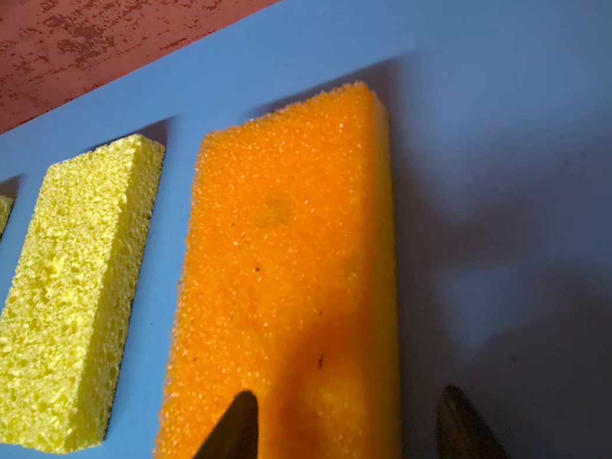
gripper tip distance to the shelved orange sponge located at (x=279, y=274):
3.7 centimeters
